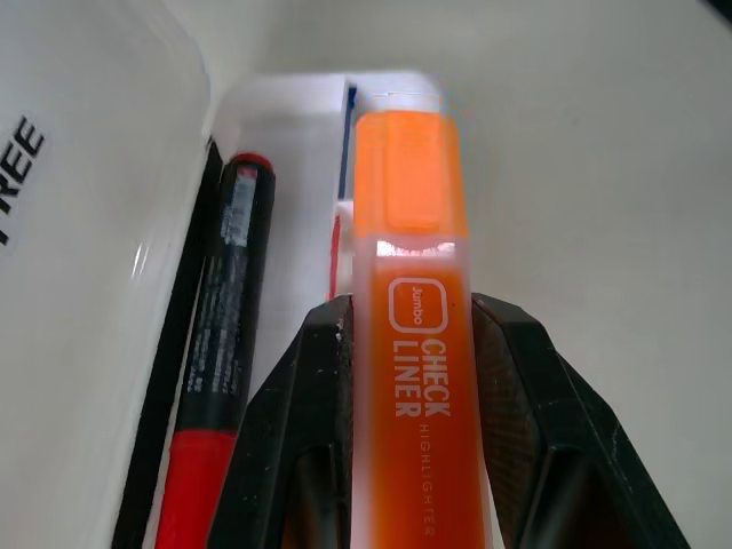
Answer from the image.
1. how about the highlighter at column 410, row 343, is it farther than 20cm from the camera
no
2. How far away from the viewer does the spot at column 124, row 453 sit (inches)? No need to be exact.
5in
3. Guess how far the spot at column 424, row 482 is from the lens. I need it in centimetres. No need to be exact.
8cm
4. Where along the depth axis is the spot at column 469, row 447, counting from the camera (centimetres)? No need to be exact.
8cm
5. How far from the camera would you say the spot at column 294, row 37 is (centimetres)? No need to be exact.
21cm
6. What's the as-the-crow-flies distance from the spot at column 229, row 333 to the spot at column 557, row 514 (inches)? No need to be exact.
4in
